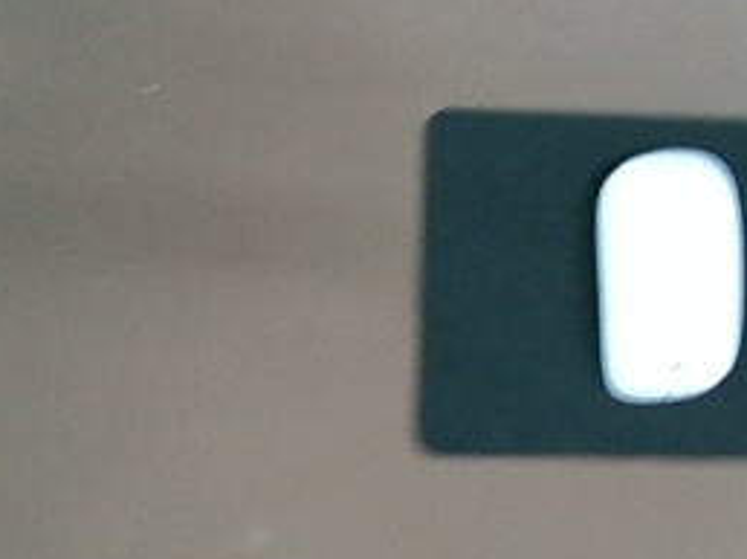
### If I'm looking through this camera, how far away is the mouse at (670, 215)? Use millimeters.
Roughly 470 millimeters from the viewpoint.

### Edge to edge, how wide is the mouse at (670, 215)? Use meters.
Roughly 0.062 meters.

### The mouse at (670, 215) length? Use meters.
It's about 0.110 meters long.

